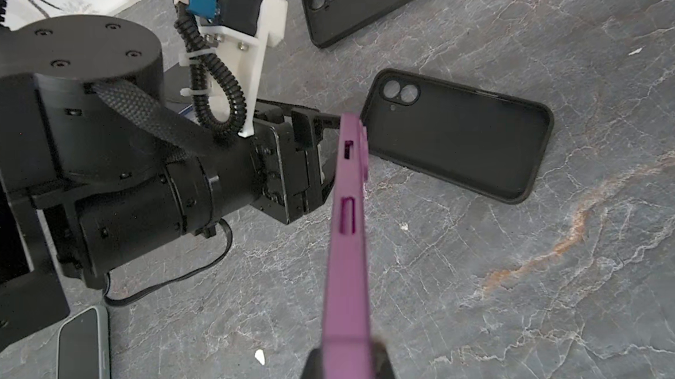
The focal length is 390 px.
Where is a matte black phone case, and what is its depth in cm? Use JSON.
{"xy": [470, 136], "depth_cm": 30.9}
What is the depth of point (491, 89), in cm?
31.4
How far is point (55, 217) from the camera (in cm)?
18.9
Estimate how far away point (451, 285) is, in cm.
28.4
